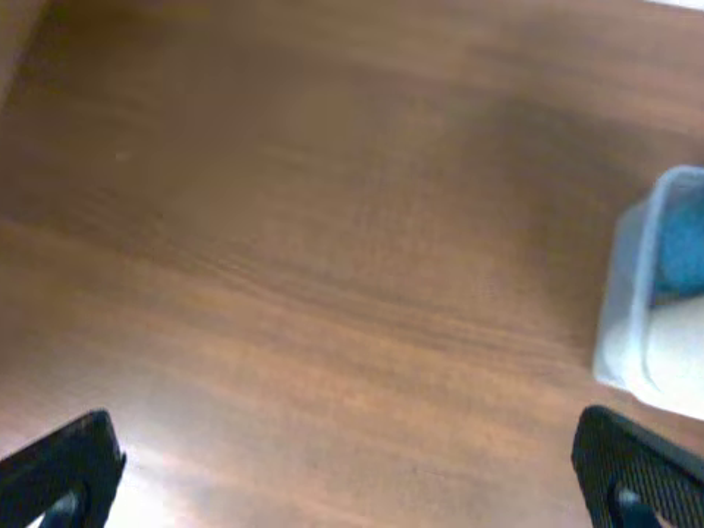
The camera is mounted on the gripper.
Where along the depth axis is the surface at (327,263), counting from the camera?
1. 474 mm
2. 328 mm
1
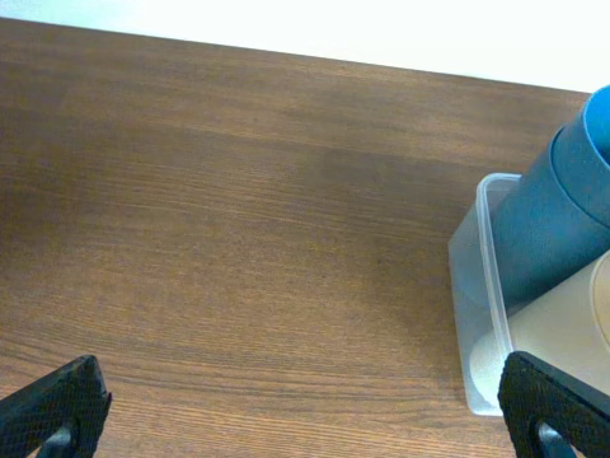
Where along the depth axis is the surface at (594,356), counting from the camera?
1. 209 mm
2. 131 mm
1
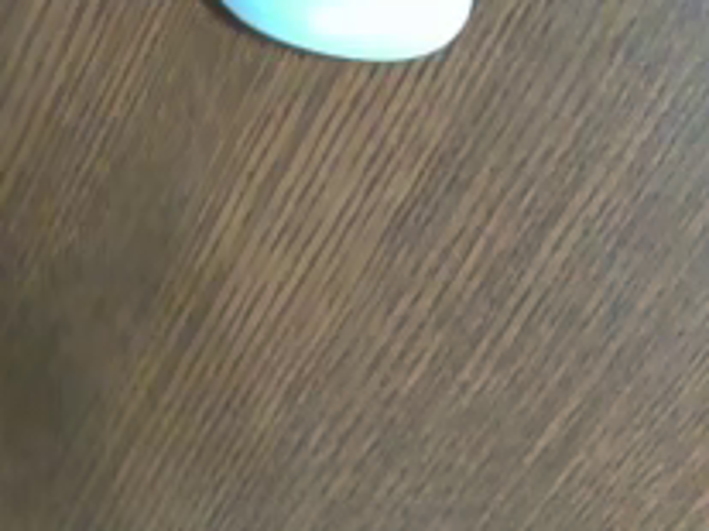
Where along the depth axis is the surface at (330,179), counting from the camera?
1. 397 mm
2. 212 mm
2
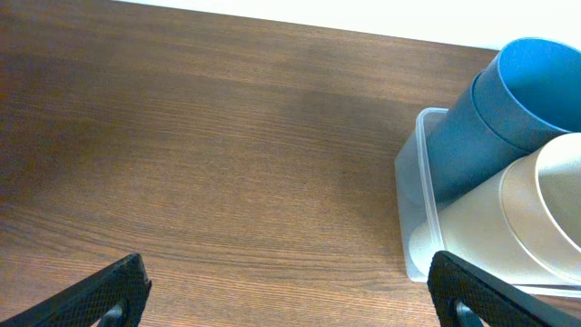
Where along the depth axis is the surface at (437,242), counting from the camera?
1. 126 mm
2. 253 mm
2
